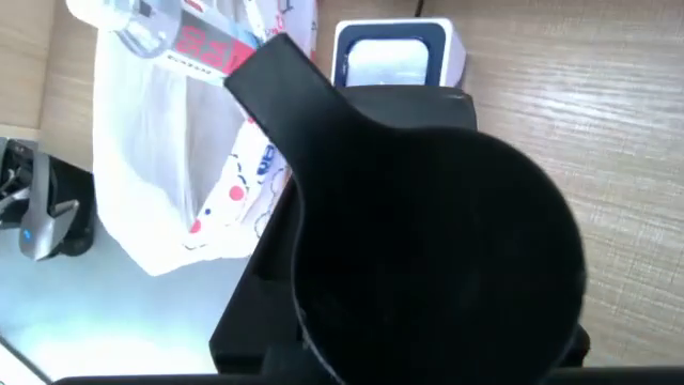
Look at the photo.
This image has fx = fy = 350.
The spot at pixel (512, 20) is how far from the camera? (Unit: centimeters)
Around 27.9 centimeters.
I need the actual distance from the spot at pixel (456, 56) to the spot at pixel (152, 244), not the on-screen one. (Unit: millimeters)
Around 333 millimeters.
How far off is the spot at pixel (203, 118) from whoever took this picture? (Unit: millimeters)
Around 414 millimeters.
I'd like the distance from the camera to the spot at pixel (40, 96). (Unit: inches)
Around 22.8 inches.
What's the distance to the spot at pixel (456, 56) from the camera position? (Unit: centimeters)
Around 25.2 centimeters.
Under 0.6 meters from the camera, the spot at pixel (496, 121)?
Yes.
